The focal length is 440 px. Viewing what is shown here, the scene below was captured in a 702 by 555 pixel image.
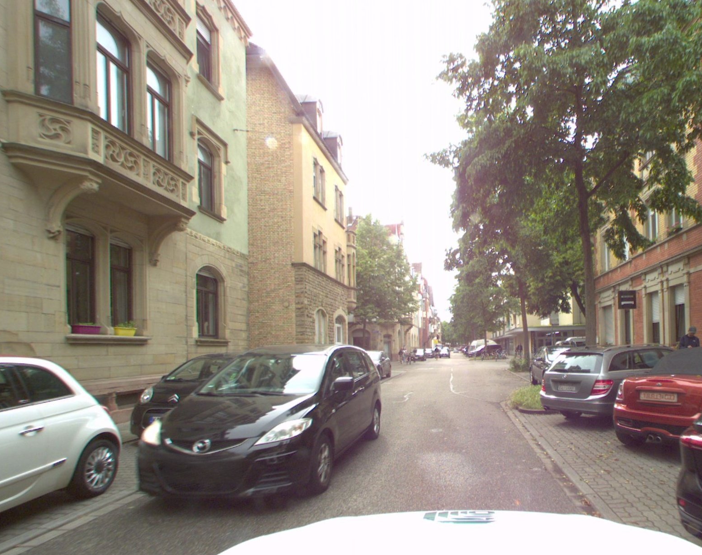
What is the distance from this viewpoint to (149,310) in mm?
11042

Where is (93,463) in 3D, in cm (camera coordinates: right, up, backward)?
(-258, -194, -506)

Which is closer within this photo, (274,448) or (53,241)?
(274,448)

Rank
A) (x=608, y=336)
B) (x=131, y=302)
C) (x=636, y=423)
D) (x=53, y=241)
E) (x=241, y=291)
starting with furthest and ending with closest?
(x=608, y=336)
(x=241, y=291)
(x=131, y=302)
(x=53, y=241)
(x=636, y=423)

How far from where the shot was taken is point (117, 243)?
35.2 feet

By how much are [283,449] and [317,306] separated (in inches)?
734

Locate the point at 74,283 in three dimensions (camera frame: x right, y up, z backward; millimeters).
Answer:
(-4952, -217, -9677)

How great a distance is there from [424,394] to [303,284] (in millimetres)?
9478

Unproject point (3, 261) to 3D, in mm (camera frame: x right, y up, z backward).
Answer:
(-5015, 121, -8077)

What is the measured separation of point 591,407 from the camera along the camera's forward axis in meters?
6.46

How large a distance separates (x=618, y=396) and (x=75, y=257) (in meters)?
9.91

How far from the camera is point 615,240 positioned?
13.4 metres

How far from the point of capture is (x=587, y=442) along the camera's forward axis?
224 inches

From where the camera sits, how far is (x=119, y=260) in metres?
11.2

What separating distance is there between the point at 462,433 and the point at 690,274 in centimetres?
1120

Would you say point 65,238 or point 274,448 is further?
point 65,238

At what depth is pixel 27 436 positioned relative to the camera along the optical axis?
435cm

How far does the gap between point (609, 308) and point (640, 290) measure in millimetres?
4832

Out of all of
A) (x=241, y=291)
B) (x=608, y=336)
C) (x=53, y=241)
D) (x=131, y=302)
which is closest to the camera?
(x=53, y=241)

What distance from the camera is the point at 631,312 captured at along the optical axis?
18553 mm

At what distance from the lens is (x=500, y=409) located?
31.4 feet

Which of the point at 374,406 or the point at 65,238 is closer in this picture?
the point at 374,406

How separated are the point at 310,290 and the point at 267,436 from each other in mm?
17986
